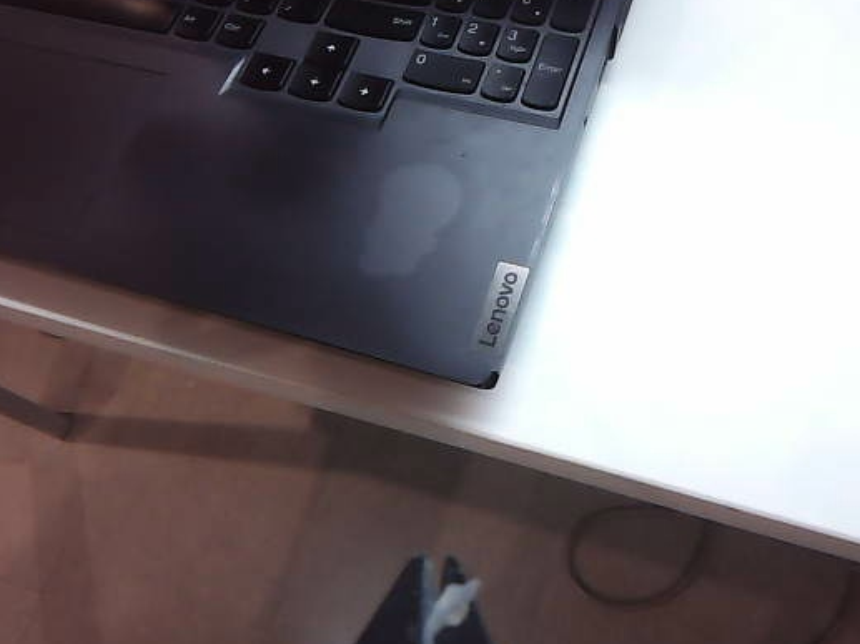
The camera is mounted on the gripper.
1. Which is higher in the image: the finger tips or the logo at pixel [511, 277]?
In the image, the logo at pixel [511, 277] appears higher than the finger tips.
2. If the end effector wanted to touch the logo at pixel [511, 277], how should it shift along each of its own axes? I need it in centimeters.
Shift 1.0 cm right, 4.7 cm down and 14.1 cm forward.
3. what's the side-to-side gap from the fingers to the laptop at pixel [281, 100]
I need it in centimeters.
Maybe 7.7 cm left.
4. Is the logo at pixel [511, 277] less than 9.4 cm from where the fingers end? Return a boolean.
false
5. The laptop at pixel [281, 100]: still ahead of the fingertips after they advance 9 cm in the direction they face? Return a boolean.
true
